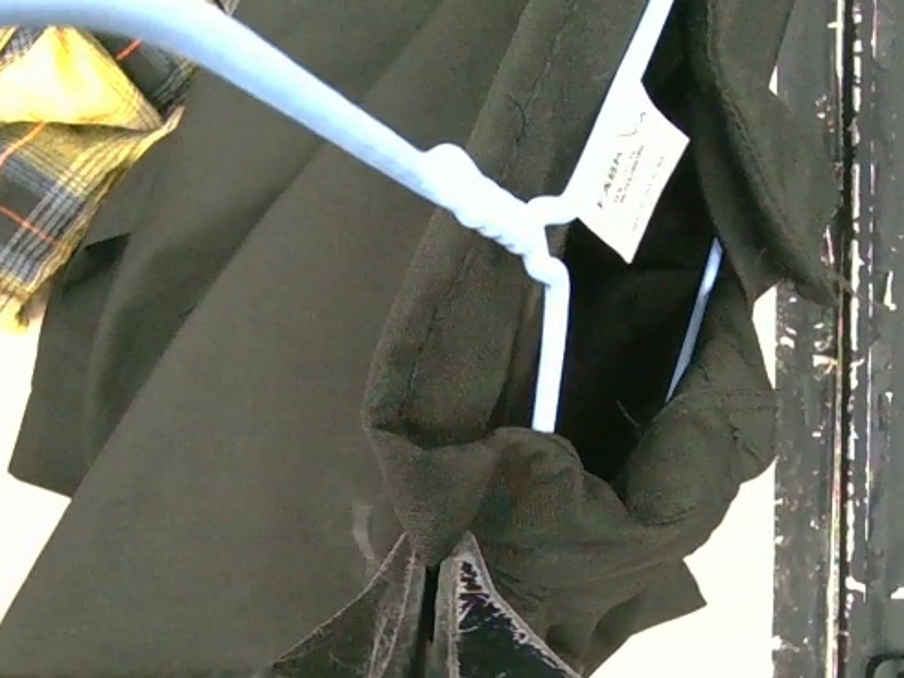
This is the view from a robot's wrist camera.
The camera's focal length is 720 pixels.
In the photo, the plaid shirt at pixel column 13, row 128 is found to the left of the gripper.
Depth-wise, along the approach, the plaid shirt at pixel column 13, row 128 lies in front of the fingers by 9.1 inches.
